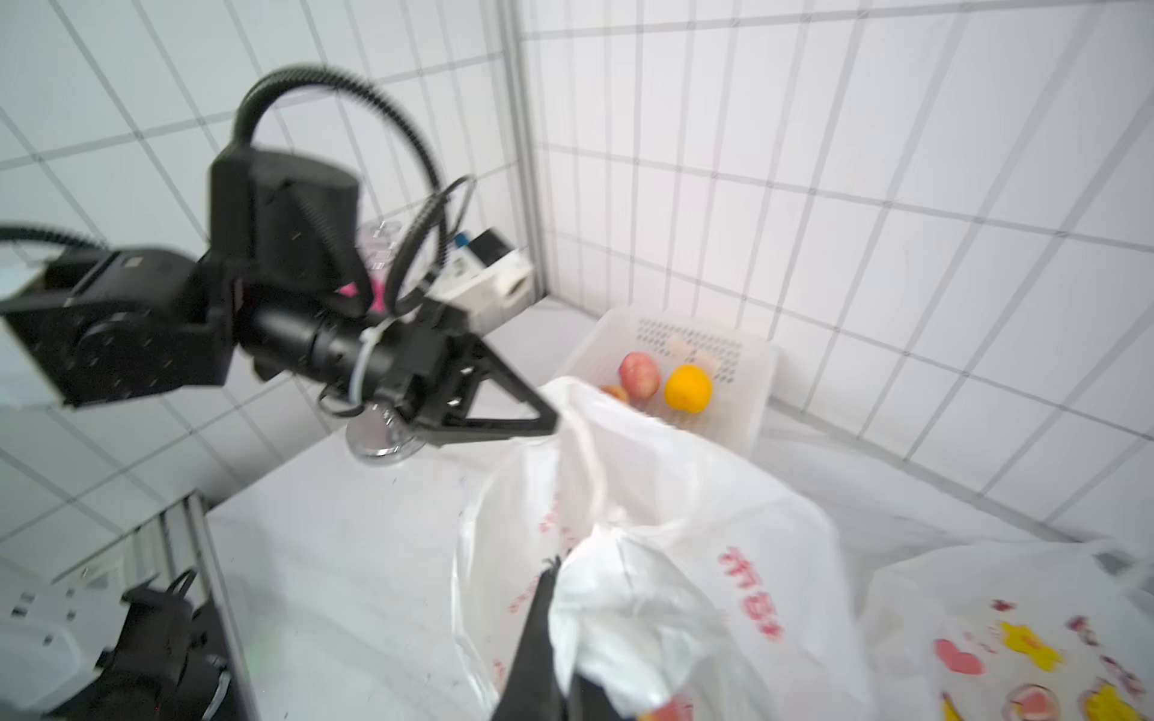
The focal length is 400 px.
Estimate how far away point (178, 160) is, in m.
0.48
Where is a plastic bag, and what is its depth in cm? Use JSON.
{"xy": [1004, 629], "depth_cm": 37.5}
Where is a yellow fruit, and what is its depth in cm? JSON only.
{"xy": [687, 386], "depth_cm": 61.1}
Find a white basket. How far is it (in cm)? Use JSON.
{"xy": [679, 341], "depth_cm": 66.1}
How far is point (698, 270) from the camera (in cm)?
67.2
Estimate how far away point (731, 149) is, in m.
0.55
